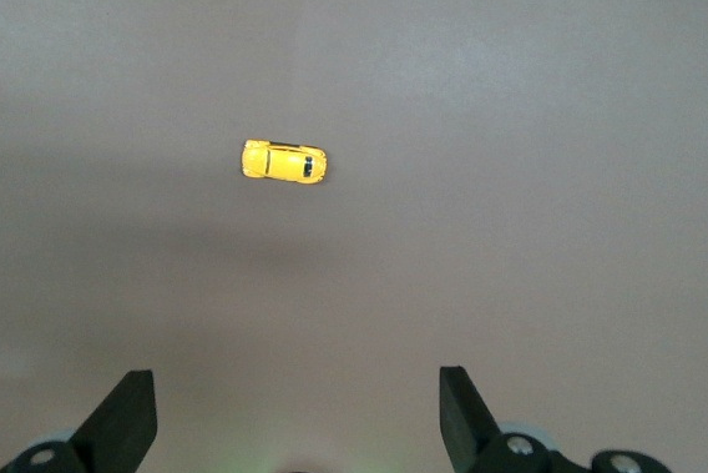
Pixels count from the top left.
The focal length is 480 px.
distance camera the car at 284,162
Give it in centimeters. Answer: Depth: 57.8 cm.
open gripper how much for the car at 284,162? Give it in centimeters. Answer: Probably around 4.2 cm.
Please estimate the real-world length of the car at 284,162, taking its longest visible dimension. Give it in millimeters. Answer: It's 106 mm long.
